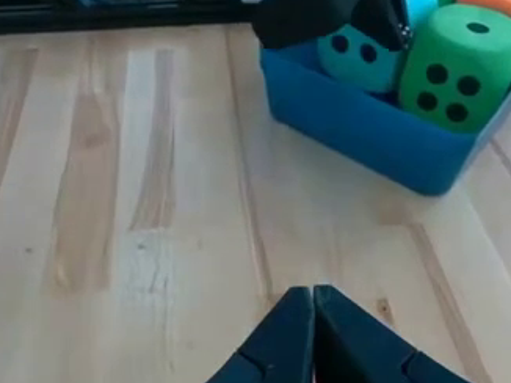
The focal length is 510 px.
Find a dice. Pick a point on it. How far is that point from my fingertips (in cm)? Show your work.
Where the fingertips would meet: at (322, 317), depth ≈ 10.9 cm
Dice: at (469, 44), depth ≈ 37.6 cm
Forward = object depth - fingertip depth = 37.6 - 10.9 = 26.7 cm
Right of the fingertips ≈ 13.5 cm
Down from the fingertips ≈ -15.5 cm
Total distance = sqrt(forward^2 + right^2 + down^2) = sqrt(26.7^2 + 13.5^2 + (-15.5)^2) = 33.7 cm
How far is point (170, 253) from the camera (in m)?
0.35
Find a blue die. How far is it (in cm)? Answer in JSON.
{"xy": [361, 63], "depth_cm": 44.0}
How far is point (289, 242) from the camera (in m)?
0.36
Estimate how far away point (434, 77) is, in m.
0.40
